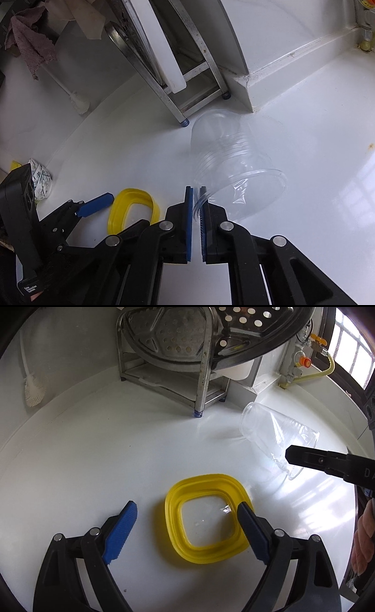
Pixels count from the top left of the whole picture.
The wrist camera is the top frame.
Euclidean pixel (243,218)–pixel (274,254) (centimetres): 7.9
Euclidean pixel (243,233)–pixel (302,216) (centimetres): 8.0
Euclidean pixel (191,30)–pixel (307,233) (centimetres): 21.9
